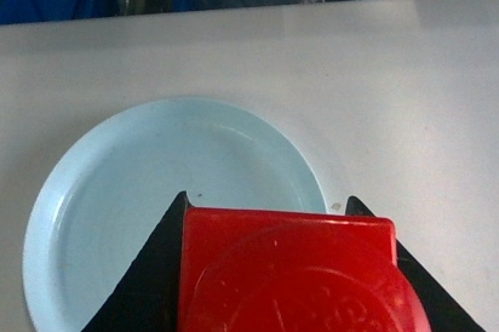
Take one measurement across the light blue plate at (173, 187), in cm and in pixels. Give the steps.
Real span ≈ 18.0 cm
Opposite edges: (23, 269), (279, 131)
Span in pixels = √((279 - 23)² + (269 - 131)²) = 291 px
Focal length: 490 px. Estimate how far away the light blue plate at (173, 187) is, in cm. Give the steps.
Depth = focal length · real span / span in pixels = 490 · 18.0 / 291 = 30.3 cm
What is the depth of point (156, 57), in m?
0.388
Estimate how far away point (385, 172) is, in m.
0.323
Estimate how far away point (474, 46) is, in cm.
37.5
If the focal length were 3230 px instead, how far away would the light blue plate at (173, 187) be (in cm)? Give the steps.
Depth = focal length · real span / span in pixels = 3230 · 18.0 / 291 = 199.8 cm
